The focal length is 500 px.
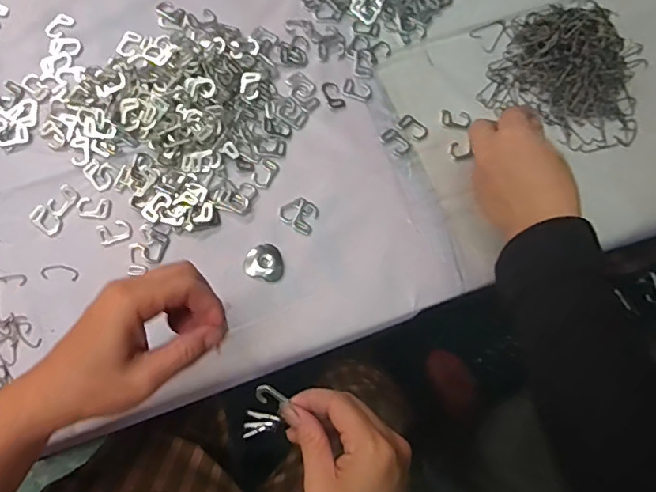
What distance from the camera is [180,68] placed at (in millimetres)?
494

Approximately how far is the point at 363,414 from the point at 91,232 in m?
0.302

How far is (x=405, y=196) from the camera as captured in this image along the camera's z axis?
0.505 m

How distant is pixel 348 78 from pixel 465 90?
0.403 feet

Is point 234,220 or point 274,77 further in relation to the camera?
point 274,77

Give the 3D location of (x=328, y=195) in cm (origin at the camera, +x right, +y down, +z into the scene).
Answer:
(-0.3, -4.8, 49.4)

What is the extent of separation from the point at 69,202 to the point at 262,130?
20.1cm

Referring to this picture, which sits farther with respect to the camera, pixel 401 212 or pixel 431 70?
pixel 431 70

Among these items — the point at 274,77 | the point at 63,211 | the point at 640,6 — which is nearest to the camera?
the point at 63,211

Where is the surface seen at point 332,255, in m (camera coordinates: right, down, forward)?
(0.001, 0.010, 0.477)

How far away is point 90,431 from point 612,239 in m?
0.527

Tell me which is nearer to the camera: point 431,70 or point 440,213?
point 440,213

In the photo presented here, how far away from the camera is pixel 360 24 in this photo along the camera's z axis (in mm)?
556

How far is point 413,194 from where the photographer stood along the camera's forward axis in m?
0.507

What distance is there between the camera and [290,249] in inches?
18.68

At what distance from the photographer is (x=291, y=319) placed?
457 mm

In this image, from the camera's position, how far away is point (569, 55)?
55.0 centimetres

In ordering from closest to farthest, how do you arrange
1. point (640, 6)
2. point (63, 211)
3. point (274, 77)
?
point (63, 211)
point (274, 77)
point (640, 6)

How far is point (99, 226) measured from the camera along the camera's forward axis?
1.481 ft

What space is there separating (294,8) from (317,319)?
33.9 cm

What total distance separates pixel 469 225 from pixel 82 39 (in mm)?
437

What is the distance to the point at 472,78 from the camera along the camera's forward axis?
0.556m

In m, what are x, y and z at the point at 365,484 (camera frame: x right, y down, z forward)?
(0.020, 0.138, 0.291)
